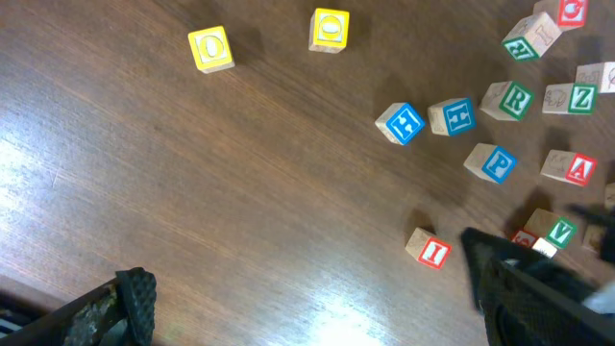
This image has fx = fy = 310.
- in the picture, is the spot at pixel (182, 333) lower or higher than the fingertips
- Lower.
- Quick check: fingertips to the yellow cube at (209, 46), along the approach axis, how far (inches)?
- ~8 in.
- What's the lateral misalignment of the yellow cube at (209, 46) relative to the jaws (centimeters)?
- 8 cm left.
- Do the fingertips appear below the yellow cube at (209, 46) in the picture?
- Yes.
